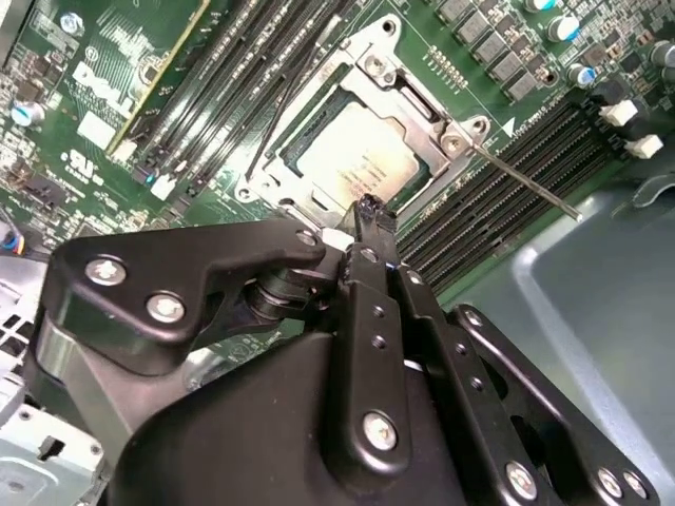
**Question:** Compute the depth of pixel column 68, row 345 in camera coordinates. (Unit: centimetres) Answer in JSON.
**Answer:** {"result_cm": 7}

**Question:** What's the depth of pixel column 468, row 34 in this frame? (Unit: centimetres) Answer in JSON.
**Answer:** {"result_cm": 16}

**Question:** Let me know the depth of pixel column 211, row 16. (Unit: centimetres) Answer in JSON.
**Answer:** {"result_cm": 14}

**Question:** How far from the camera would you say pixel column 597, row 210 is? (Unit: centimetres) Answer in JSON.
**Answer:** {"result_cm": 19}

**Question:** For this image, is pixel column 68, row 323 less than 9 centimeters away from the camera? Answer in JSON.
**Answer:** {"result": true}

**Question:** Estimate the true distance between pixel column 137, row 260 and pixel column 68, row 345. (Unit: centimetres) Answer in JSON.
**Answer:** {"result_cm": 2}

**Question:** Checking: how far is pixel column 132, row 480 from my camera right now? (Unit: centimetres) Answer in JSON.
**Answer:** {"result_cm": 5}

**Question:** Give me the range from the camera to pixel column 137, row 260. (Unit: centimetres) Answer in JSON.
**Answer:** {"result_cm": 7}

